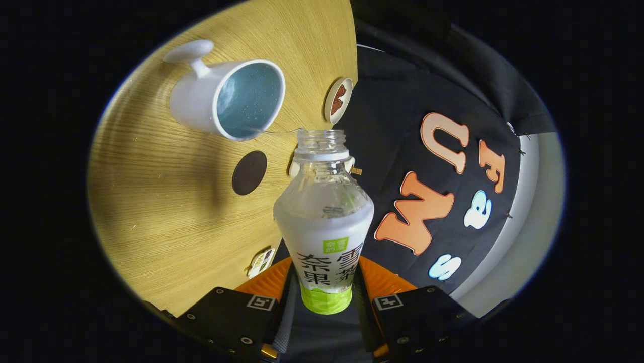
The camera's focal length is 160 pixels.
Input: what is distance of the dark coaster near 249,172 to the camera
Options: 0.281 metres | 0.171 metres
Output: 0.281 metres
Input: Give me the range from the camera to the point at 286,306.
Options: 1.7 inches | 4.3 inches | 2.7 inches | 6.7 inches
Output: 2.7 inches
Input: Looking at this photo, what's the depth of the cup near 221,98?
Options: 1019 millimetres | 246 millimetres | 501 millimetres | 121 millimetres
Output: 121 millimetres
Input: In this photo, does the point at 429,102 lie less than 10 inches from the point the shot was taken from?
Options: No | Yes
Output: No
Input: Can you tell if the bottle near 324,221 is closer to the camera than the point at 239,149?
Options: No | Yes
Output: Yes
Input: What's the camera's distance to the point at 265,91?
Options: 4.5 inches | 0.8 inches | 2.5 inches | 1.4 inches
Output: 4.5 inches
